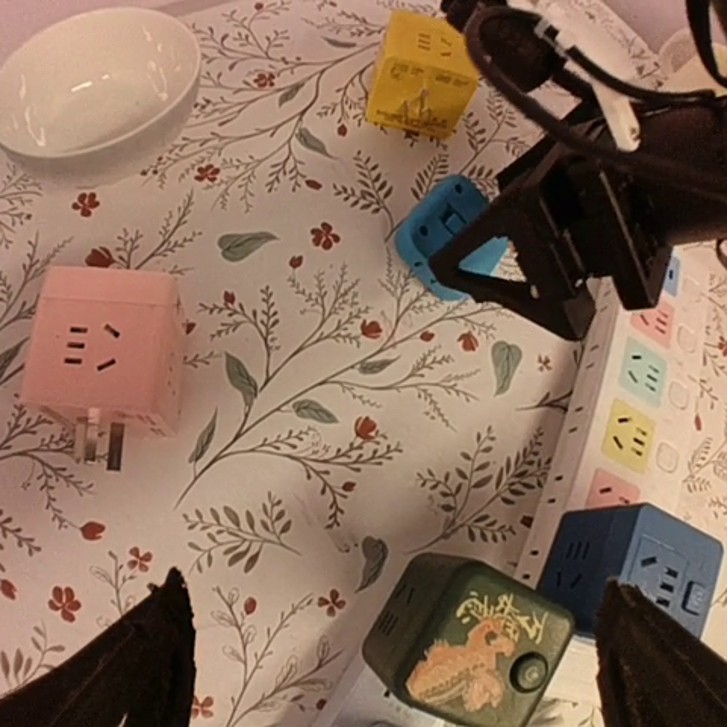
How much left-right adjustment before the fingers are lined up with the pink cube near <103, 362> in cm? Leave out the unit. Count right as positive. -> -11.1
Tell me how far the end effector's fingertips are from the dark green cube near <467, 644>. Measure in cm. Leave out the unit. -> 7.8
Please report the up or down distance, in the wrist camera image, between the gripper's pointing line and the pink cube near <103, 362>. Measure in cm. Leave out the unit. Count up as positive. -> 1.0
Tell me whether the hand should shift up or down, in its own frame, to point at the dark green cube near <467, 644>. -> down
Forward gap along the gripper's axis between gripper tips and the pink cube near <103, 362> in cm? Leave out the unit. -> 9.4
